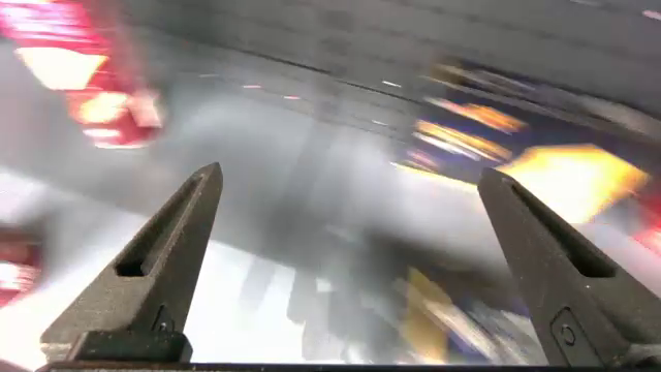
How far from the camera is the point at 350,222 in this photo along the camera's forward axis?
1.037ft

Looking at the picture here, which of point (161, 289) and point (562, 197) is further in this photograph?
point (562, 197)

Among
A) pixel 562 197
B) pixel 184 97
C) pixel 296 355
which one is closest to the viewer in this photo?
pixel 296 355

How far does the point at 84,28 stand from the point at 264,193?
18.4 centimetres

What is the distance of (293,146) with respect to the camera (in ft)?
1.190

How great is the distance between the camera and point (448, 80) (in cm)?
29.6

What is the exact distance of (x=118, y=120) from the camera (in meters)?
0.296

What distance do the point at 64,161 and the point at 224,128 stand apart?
0.514ft

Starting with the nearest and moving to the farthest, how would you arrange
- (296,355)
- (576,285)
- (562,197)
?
(576,285) < (296,355) < (562,197)

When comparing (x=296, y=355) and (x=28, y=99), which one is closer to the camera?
(x=296, y=355)

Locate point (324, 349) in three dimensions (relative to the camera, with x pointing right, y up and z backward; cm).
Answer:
(-0.3, -12.2, -25.0)

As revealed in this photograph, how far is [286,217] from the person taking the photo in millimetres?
315

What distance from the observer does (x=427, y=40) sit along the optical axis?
0.281 meters

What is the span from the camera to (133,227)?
0.972ft

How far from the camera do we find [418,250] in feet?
0.991

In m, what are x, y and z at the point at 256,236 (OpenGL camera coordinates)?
(-0.064, -0.045, -0.301)

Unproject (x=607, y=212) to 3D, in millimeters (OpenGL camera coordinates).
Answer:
(276, -26, -331)

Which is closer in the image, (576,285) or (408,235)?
(576,285)

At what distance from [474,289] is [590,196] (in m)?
0.136

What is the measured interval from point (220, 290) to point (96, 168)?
0.182m

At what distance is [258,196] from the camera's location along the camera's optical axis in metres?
0.325

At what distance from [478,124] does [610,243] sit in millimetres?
175

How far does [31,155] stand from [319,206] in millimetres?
289
